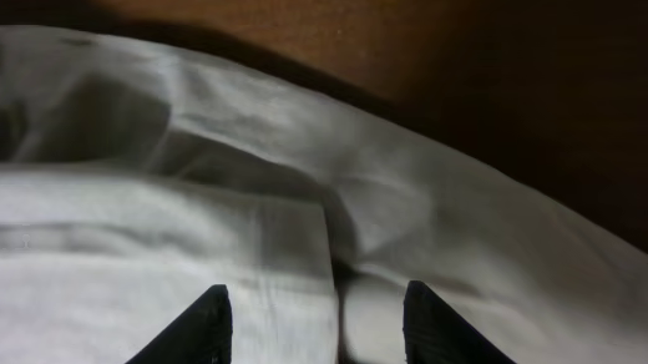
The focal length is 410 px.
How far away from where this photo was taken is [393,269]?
4.61 inches

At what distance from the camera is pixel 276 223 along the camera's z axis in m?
0.12

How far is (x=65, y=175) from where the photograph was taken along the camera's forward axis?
0.12 meters

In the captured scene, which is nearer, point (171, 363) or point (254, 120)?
point (171, 363)

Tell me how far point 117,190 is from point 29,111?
0.06 metres

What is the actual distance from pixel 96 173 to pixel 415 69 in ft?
0.32

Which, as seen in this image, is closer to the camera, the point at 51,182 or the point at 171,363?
the point at 171,363

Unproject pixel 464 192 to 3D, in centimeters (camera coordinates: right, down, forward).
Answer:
(3.9, 0.3, 11.4)

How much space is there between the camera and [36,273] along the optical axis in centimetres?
12.0

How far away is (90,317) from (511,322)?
5.00 inches

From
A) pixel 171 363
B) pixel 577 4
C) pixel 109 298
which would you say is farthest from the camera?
pixel 109 298

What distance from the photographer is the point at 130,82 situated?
0.13m

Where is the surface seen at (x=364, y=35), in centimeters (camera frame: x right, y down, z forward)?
(1.2, -4.4, 12.1)

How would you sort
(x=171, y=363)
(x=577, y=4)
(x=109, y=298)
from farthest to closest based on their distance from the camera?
(x=109, y=298)
(x=577, y=4)
(x=171, y=363)

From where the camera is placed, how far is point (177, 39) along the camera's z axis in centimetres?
14.1

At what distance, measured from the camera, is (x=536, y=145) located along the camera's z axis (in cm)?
11.3

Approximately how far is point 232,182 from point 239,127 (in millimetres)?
17

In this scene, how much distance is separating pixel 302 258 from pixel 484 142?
0.06 meters

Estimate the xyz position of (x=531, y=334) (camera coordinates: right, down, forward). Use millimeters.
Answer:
(56, 41, 111)

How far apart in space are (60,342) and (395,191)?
0.12 metres

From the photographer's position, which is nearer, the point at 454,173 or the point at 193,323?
the point at 193,323

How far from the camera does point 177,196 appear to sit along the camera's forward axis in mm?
116

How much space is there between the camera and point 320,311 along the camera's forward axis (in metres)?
0.12
